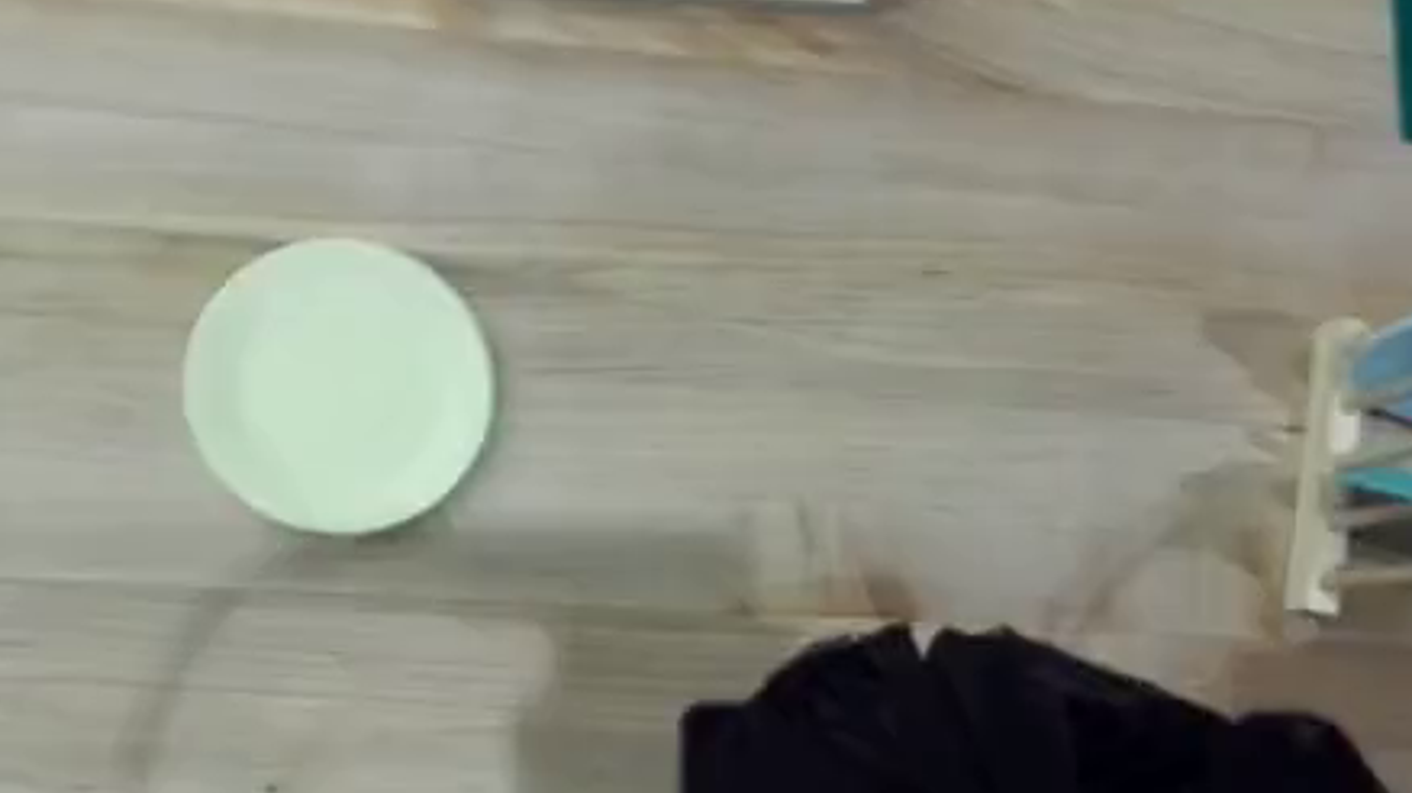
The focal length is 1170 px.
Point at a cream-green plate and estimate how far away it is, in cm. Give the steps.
Position in the image: (336, 362)
Edge pixels: (185, 386), (491, 386)
Size in pixels = 491 - 185 = 306 px
True size ≈ 11.6 cm
Depth = focal length * true size / size in pixels = 1170 * 11.6 / 306 = 44.4 cm
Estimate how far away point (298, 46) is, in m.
0.465
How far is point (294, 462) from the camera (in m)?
0.452
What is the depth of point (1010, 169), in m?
0.499
